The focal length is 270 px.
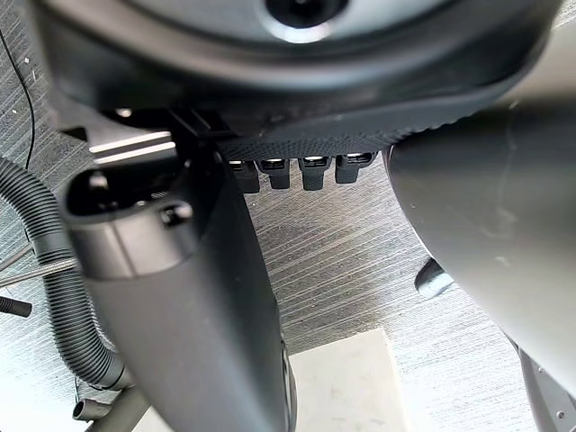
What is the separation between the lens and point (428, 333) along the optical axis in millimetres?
632

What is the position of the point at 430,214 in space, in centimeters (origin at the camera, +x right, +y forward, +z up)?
(4.0, 7.9, 0.2)

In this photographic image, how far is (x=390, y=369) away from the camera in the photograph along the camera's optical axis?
541mm

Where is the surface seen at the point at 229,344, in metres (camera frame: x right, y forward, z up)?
(-0.013, 0.057, -0.026)

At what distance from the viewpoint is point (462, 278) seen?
0.076 m

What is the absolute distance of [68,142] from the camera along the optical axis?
2.002 ft

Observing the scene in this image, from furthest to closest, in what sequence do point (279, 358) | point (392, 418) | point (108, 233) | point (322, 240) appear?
1. point (322, 240)
2. point (392, 418)
3. point (279, 358)
4. point (108, 233)

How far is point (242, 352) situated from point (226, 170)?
0.043 m

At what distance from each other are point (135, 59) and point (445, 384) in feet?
2.803

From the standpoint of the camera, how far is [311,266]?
0.610 m

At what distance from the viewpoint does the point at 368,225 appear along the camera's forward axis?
22.41 inches

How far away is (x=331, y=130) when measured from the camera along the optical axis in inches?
2.49

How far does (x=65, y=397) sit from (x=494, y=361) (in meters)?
1.253

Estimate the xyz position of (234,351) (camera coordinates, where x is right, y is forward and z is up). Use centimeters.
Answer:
(-1.3, 5.8, -2.8)

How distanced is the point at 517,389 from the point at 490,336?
7.02 inches

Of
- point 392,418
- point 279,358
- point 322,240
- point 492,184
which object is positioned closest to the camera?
point 492,184

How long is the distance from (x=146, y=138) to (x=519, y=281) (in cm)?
8.3

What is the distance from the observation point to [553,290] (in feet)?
0.179

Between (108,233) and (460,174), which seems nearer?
(108,233)

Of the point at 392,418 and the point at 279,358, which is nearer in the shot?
the point at 279,358

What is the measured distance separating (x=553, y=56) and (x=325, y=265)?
1.852 feet

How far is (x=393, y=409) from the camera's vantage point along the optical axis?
466 mm
